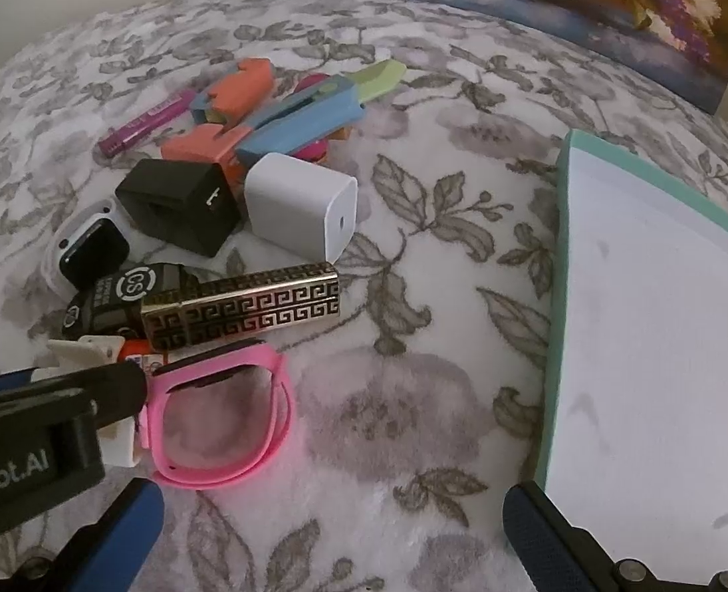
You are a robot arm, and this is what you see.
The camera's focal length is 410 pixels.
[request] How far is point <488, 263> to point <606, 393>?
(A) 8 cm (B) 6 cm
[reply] A
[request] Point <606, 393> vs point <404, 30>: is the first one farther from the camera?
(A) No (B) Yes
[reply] A
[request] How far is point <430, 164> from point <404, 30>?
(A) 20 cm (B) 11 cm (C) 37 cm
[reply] A
